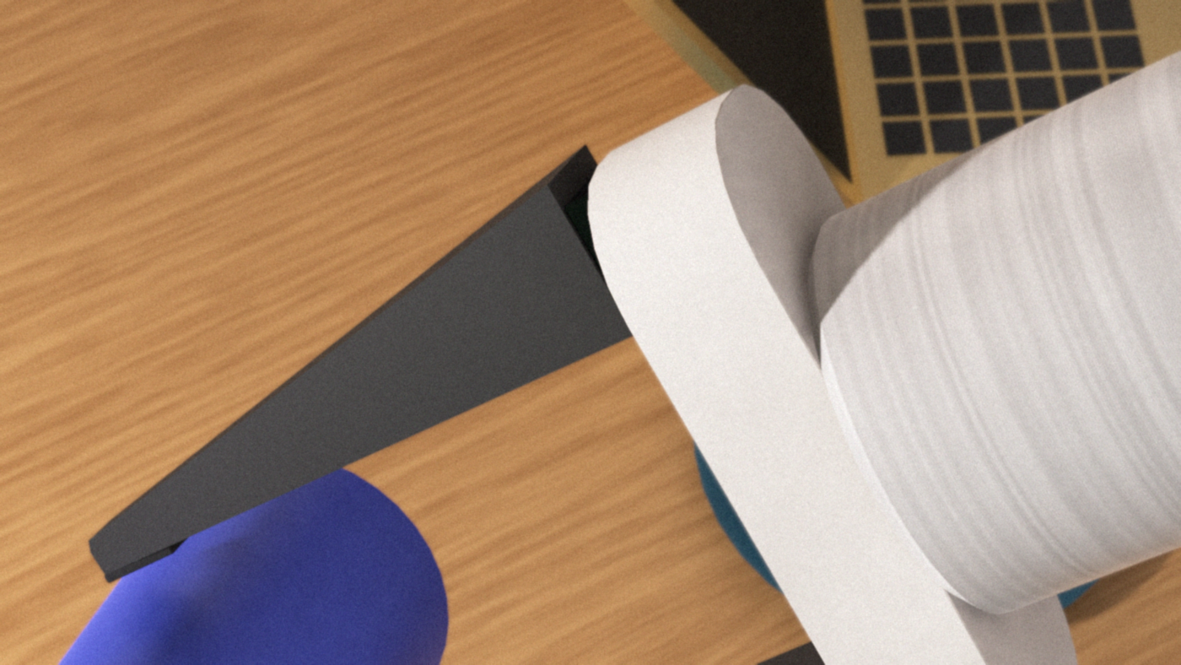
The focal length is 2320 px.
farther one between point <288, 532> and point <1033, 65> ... point <1033, 65>
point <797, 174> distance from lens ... 38.9cm
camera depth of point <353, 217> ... 91.5cm
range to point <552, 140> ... 93.5cm
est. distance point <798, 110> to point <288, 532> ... 45.2cm
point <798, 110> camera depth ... 87.4cm
